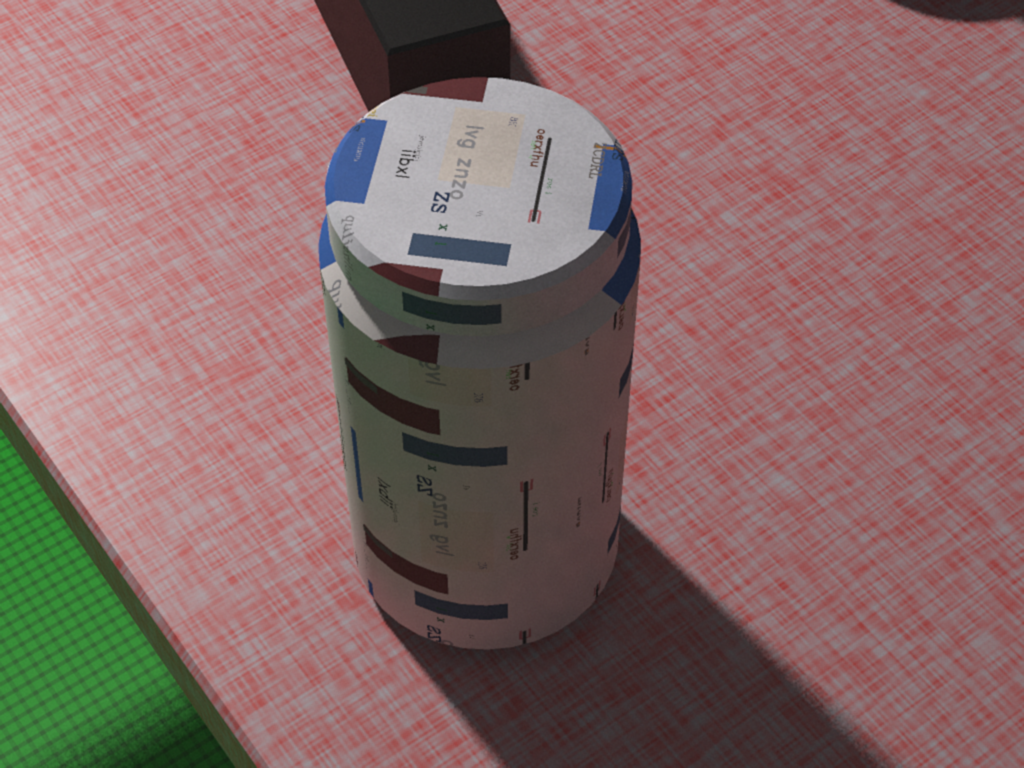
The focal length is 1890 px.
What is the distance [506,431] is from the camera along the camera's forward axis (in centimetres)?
39.9

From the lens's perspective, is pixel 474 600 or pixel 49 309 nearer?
pixel 474 600

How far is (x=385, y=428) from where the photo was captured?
1.340ft

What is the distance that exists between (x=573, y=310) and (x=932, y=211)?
0.223m

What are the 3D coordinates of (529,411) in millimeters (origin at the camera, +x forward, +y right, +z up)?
(395, 4, -6)

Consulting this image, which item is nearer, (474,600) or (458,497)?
(458,497)

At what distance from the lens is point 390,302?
1.238 ft

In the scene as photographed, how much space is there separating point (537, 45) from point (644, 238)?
0.091 metres

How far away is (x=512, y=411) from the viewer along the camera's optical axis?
1.291 feet

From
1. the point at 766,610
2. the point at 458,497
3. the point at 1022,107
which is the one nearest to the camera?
the point at 458,497

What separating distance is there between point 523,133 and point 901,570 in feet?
0.561

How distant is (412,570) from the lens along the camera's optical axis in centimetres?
44.9

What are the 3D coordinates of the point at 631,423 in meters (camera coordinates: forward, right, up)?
(0.520, 0.033, -0.011)

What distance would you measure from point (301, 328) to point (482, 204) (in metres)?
0.170

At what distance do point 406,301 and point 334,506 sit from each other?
0.461 ft

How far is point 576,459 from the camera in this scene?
1.372 feet

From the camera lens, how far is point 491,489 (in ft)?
1.361

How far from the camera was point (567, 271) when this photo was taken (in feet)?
1.221

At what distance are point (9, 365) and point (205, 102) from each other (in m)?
0.116

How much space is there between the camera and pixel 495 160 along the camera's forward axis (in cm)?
38.9

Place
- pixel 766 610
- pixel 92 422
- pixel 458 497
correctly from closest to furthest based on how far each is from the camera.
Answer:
1. pixel 458 497
2. pixel 766 610
3. pixel 92 422

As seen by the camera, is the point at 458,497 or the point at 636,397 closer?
the point at 458,497

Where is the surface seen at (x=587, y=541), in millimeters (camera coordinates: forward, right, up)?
(450, 18, -38)
